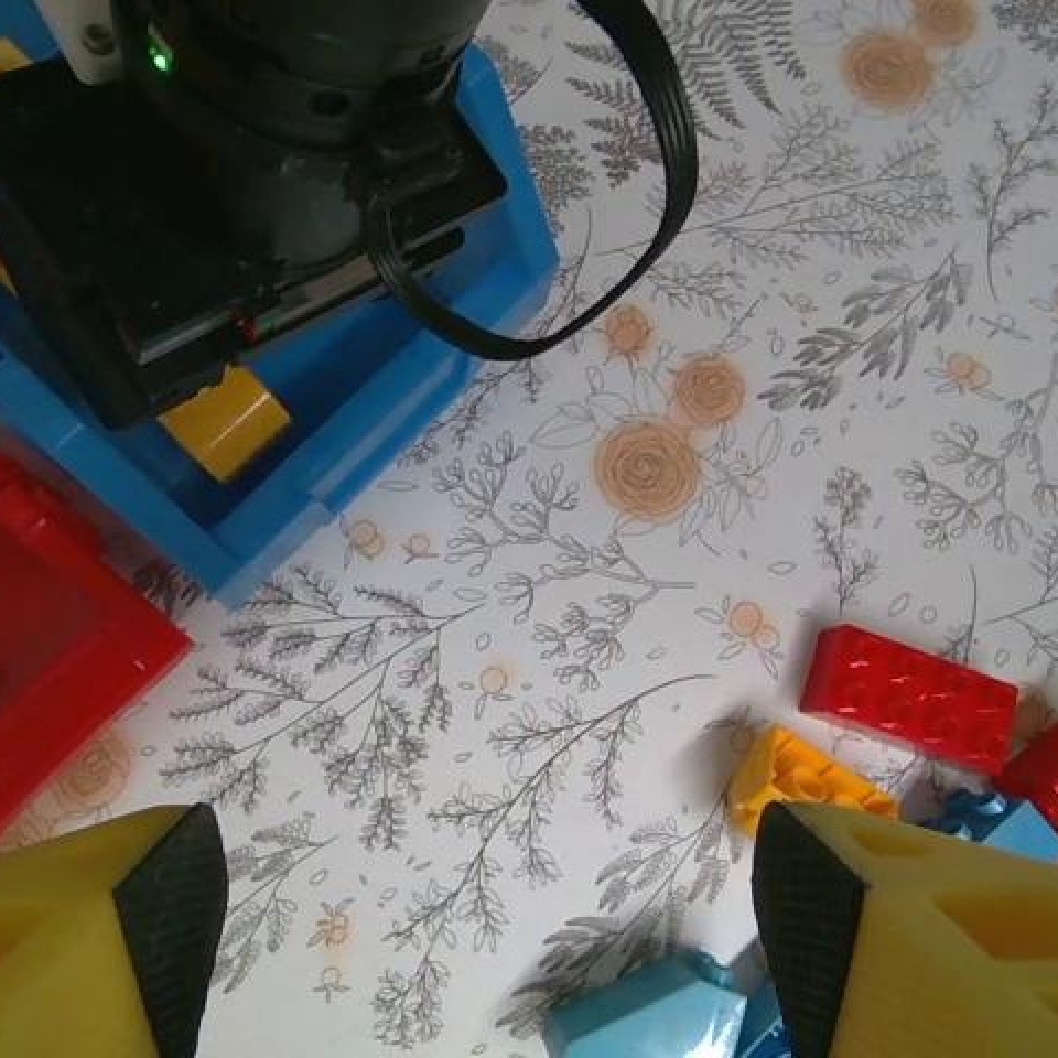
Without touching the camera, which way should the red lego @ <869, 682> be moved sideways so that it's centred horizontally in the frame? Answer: left
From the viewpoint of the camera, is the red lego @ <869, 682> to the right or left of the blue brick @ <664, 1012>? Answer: right
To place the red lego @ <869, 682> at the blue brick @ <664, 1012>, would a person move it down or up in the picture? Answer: down
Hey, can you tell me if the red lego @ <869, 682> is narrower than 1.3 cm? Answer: no
